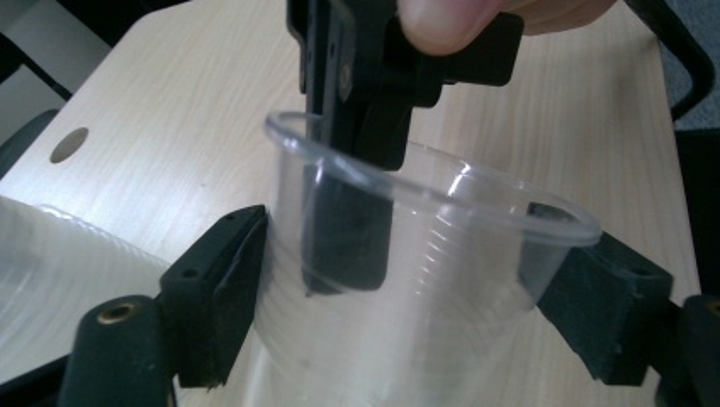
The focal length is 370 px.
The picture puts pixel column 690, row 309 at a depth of 6.3 cm.
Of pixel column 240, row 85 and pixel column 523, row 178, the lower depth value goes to pixel column 523, row 178.
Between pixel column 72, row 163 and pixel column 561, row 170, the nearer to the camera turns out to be pixel column 561, row 170.
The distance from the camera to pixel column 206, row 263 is 7.0 cm.
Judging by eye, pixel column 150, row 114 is 36.5 cm from the camera.
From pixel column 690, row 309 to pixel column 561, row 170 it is 13.0 cm.
